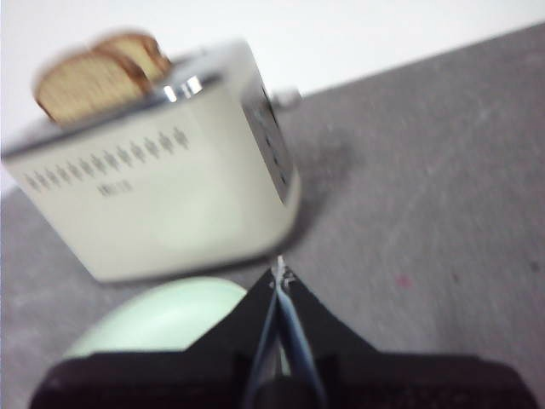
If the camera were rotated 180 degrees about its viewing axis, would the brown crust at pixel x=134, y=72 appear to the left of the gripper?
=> No
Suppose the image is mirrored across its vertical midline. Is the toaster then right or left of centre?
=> Right
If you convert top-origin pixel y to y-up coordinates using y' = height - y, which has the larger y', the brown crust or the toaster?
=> The brown crust
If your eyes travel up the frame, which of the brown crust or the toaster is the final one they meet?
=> The brown crust
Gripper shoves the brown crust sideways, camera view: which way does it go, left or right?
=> Left
